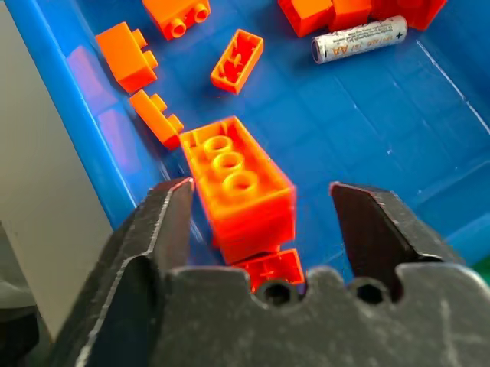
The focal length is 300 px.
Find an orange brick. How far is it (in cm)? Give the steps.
Pixel: (132, 65)
Edges: (112, 27), (144, 85)
Size in pixels = √((144 - 112)² + (85 - 27)²) = 66 px
Actual size ≈ 3.5 cm
Distance = focal length × actual size / size in pixels = 300 × 3.5 / 66 = 15.9 cm
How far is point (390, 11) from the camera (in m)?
0.168
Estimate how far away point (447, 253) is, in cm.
6.1
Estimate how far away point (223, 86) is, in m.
0.162
